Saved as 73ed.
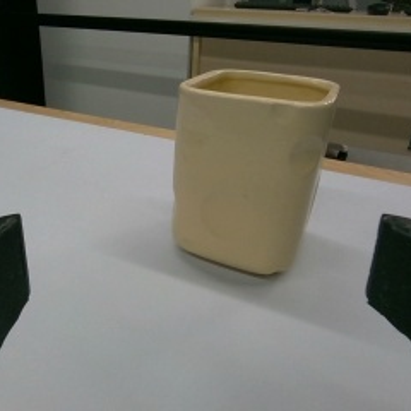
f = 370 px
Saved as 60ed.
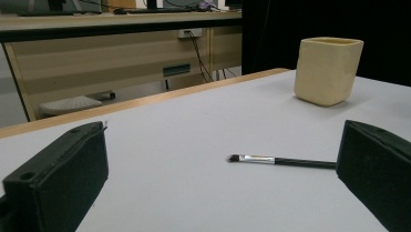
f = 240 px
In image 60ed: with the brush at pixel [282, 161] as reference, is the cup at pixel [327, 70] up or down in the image up
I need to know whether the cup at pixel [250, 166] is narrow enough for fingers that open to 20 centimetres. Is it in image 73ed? yes
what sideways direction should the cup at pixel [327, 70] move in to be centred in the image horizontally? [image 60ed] left
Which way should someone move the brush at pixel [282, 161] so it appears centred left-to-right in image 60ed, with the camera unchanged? left
